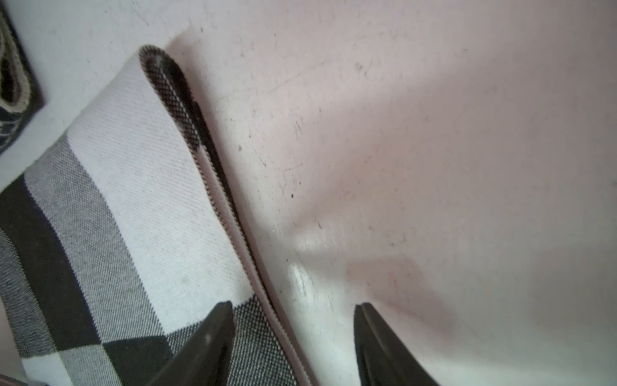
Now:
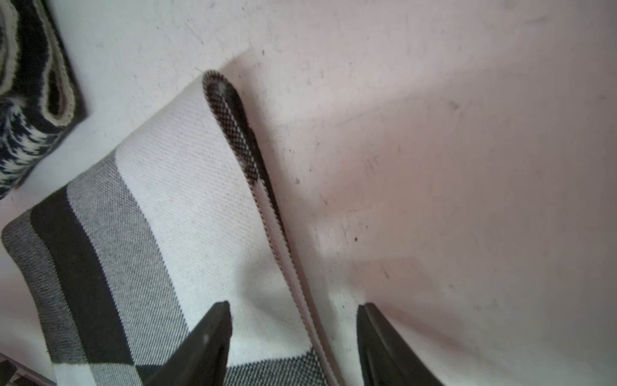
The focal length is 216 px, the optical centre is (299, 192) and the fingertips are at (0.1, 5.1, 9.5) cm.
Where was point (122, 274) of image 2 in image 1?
[83, 253]
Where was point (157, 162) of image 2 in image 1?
[105, 136]
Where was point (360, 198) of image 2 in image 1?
[292, 157]
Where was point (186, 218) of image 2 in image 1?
[137, 188]
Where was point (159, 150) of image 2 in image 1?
[106, 123]
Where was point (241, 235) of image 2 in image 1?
[187, 197]
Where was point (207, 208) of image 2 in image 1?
[155, 176]
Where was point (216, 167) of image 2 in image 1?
[158, 134]
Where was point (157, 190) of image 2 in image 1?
[108, 163]
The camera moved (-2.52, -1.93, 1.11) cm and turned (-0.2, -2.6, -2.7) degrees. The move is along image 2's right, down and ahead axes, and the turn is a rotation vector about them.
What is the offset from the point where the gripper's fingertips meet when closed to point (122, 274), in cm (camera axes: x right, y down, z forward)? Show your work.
Same point in image 1: (83, 253)
Lens distortion: small
Without the rotation = (83, 253) rotated by (0.2, 2.6, 2.7) degrees = (99, 240)
Shift in y = 240 − 274 = -34 px
Pixels from centre = 240 − 192 = 48 px
Depth = (focal length × move down − pixels from centre × move ahead) / shift = (216 × (-1.93) − 48 × 1.11) / (-34) = (-416.88 − 53.28) / (-34) = -470.16 / (-34) = 13.8 cm
Right of the camera ≈ -11.3 cm
Down from the camera ≈ 4.8 cm
Offset = (right, down, depth) − fingertips = (-11.3, 4.8, 13.8) − (0.1, 5.1, 9.5) = (-11.4, -0.3, 4.3) cm
Between the fingers? no
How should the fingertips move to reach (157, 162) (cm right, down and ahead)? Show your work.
Same point in image 1: (105, 136)
Lens distortion: small
Without the rotation = (105, 136) rotated by (0.2, 2.6, 2.7) degrees = (125, 129)
Shift in y = 129 − 162 = -33 px
Pixels from centre = 129 − 192 = -63 px
Depth = (focal length × move down − pixels from centre × move ahead) / shift = (216 × (-1.93) − (-63) × 1.11) / (-33) = (-416.88 − (-69.93)) / (-33) = -346.95 / (-33) = 10.5 cm
Right of the camera = (x − centre x) × depth / focal length = (157 − 299) × 10.5 / 216 = -6.9 cm
Down from the camera = (y − centre y) × depth / focal length = (162 − 192) × 10.5 / 216 = -1.5 cm
Offset = (right, down, depth) − fingertips = (-6.9, -1.5, 10.5) − (0.1, 5.1, 9.5) = (-7.0, -6.6, 1.0) cm
Between the fingers? no
